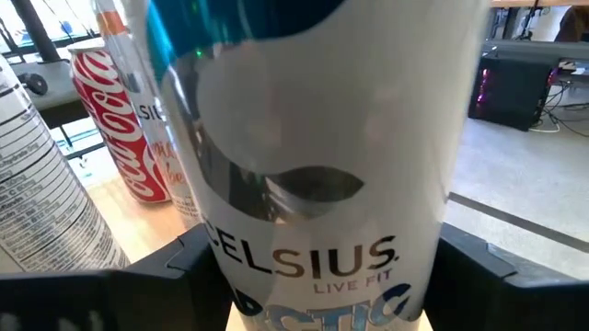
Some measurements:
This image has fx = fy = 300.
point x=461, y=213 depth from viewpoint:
161.5 cm.
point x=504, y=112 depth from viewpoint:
240.7 cm.
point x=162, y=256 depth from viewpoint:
6.5 cm.
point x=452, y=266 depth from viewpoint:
7.5 cm.
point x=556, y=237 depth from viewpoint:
140.4 cm.
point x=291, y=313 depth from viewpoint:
6.5 cm.
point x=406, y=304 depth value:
7.0 cm.
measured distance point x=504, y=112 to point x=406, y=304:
289.7 cm.
